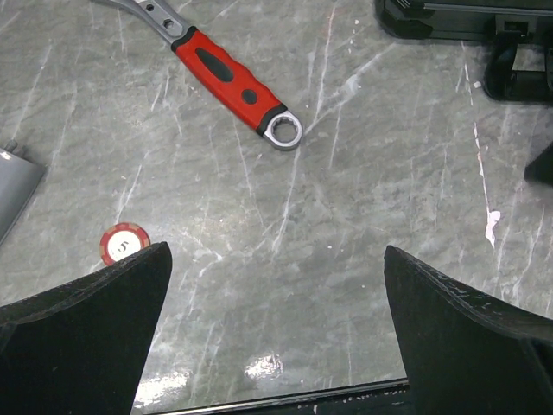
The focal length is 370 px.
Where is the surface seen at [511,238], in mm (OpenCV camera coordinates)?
(214, 28, 329)

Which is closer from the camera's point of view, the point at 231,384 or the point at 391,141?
the point at 231,384

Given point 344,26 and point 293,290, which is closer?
point 293,290

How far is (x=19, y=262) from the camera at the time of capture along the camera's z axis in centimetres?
30.7

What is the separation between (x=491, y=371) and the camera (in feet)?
0.23

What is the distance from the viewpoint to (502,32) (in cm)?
29.8

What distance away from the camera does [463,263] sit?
0.33 metres

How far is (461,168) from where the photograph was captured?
33.4 cm

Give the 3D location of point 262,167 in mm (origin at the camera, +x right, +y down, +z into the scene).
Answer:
(-12, -35, 325)

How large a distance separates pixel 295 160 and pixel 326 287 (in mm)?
113

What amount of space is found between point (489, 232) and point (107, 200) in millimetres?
335

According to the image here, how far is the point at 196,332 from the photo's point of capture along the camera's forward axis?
1.011 ft

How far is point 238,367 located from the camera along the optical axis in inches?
12.08

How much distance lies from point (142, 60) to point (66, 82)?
6.6cm

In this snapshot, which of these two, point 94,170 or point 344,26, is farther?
point 344,26

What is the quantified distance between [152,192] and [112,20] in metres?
0.16

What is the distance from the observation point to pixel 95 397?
0.09 metres
